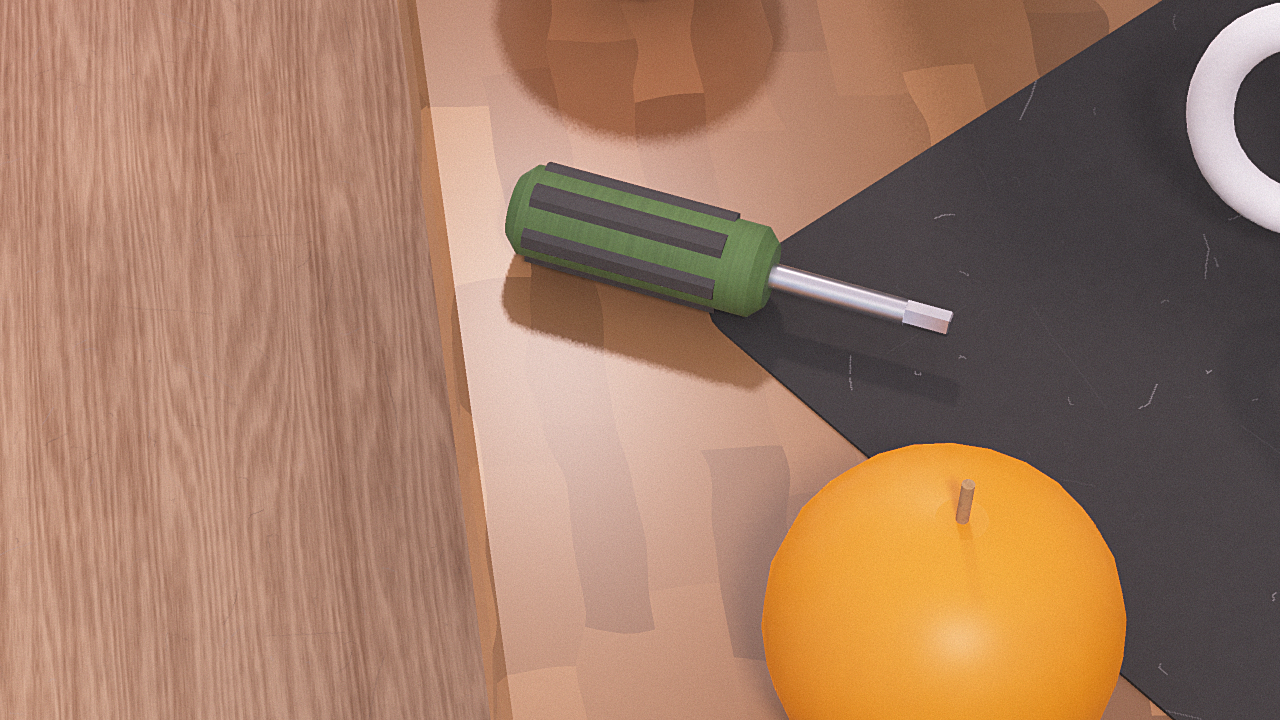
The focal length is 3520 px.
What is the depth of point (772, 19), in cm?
82.6
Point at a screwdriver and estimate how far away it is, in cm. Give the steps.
Location: (676, 249)
Edges: (509, 203), (951, 324)
Apparent span = √((951 − 509)² + (324 − 203)²) = 458 px
Physical span ≈ 9.8 cm
Distance = focal length × physical span / apparent span = 3520 × 9.8 / 458 = 75.3 cm
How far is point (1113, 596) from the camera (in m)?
0.658
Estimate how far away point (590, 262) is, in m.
0.755
